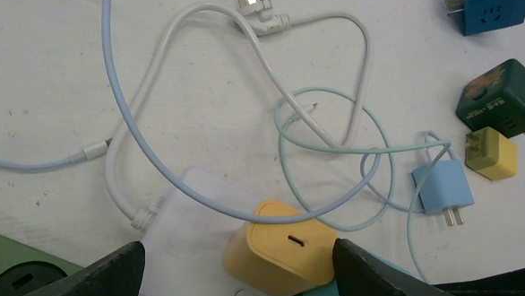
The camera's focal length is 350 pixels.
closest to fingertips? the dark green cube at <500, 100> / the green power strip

the green power strip

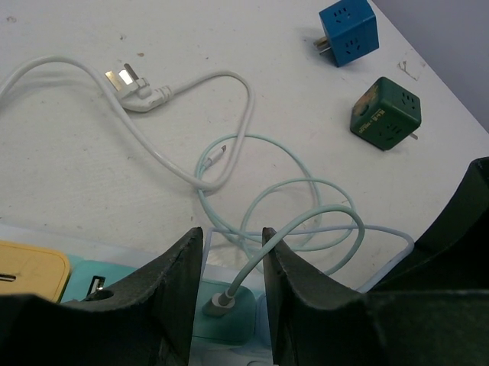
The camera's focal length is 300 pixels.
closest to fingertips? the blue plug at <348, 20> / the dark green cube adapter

the dark green cube adapter

